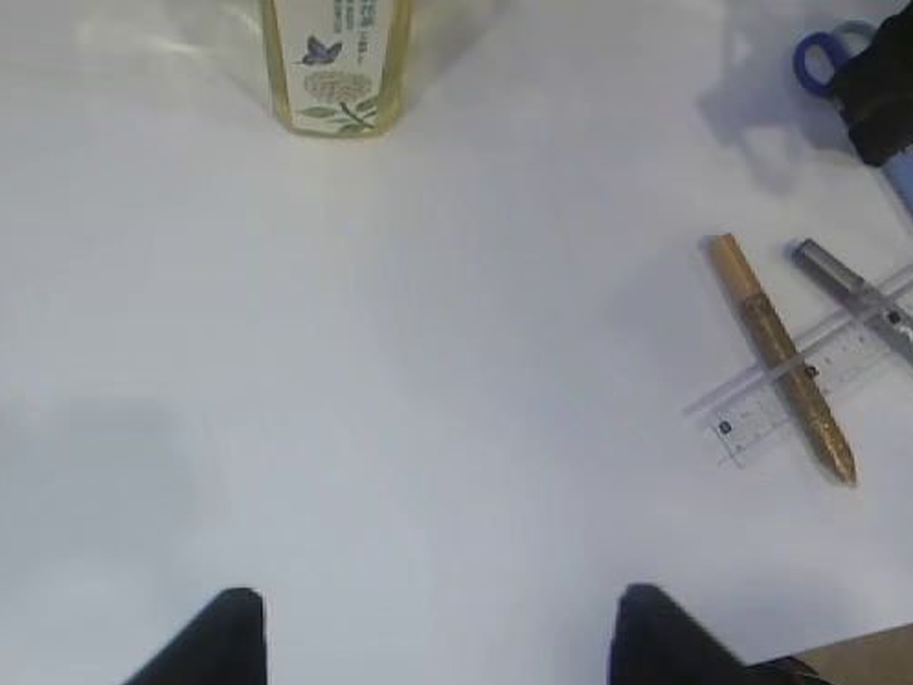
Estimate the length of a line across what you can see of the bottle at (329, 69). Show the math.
Physical size ≈ 5.6 cm
Edges: (269, 69), (405, 69)
Size in the image = 405 − 269 = 136 px
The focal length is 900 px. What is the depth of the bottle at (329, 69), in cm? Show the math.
Distance from the camera = focal length × physical size ÷ size in the image = 900 × 5.6 ÷ 136 = 37.1 cm
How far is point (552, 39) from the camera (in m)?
0.45
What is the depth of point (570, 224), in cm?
42.8
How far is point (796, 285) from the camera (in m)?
0.43
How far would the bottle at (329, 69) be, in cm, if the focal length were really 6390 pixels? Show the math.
Distance from the camera = focal length × physical size ÷ size in the image = 6390 × 5.6 ÷ 136 = 263.1 cm
